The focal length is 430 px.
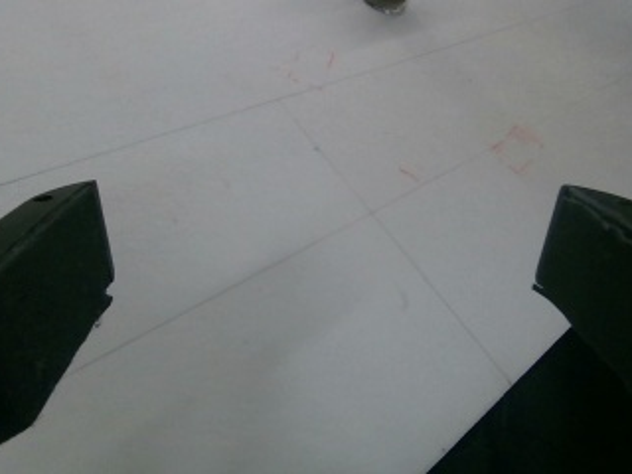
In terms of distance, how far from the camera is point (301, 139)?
0.249m

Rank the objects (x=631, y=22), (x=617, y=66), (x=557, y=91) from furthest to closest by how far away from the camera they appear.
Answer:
1. (x=631, y=22)
2. (x=617, y=66)
3. (x=557, y=91)

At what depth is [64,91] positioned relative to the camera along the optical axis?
21.9cm

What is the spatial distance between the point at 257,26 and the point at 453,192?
172mm

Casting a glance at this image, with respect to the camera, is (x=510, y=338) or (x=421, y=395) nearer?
(x=421, y=395)

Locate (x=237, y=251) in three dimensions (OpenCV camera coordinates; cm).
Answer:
(-3.7, 0.7, 20.0)

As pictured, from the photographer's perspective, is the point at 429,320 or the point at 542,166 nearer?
the point at 429,320

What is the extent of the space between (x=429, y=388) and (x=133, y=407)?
0.124 metres

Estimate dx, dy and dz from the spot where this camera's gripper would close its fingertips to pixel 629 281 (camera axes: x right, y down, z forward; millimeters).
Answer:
(50, 12, -38)

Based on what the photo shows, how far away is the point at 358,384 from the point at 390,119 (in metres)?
0.171

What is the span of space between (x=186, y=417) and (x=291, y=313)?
0.061m

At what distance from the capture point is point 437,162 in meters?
0.270

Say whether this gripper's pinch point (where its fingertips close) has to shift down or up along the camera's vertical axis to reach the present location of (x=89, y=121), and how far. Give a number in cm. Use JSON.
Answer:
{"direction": "up", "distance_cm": 5.5}

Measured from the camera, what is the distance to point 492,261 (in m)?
0.241

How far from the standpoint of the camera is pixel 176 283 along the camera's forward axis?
0.184 metres

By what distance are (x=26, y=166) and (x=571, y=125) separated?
14.27 inches

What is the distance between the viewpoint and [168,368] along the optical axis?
16.5 centimetres

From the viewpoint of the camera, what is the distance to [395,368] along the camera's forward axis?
0.192 metres

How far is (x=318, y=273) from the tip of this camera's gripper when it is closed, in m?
0.101

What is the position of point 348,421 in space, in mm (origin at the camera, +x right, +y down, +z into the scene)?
(13, 75, 175)

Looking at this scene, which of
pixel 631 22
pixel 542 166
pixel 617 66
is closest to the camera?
pixel 542 166

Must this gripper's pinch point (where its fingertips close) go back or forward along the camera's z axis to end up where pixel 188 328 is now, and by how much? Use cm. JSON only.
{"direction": "forward", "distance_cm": 6.8}

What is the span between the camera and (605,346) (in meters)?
0.075

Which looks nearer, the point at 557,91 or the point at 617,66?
the point at 557,91

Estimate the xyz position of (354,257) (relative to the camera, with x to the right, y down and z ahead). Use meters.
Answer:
(0.019, 0.010, 0.217)

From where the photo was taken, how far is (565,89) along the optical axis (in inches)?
14.12

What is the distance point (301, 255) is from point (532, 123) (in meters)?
0.221
